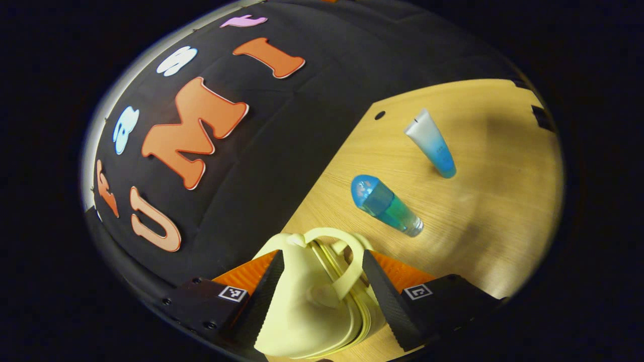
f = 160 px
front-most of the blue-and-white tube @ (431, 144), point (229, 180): The blue-and-white tube @ (431, 144)
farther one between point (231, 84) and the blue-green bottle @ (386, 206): Point (231, 84)
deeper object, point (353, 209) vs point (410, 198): Point (353, 209)
